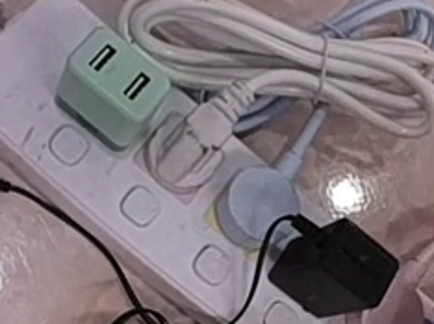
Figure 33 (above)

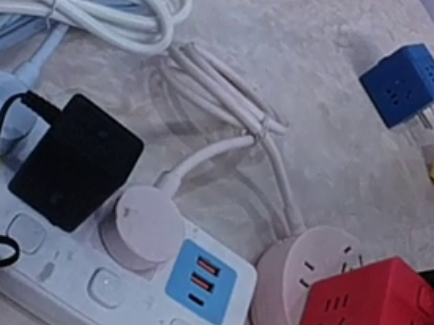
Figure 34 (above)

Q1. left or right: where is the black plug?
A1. left

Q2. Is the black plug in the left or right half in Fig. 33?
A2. right

